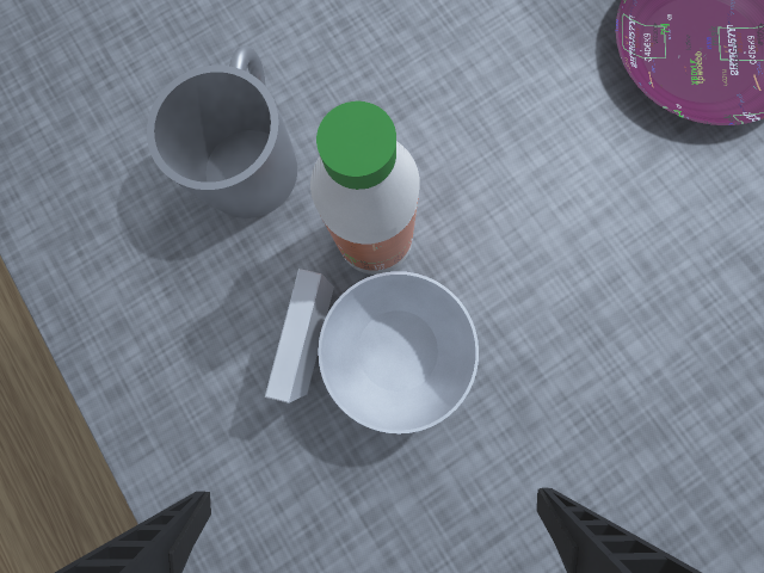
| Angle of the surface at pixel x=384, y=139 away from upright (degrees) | 90 degrees |
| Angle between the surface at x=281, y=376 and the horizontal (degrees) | 0 degrees |
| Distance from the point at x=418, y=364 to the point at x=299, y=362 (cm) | 8.4cm |
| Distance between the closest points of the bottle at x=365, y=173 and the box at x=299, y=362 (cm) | 1.9cm |
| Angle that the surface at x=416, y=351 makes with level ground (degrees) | 0 degrees |
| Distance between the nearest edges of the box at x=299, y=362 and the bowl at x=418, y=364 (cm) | 0.7cm |
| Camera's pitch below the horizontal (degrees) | 81 degrees |
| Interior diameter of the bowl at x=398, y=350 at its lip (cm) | 8.7cm |
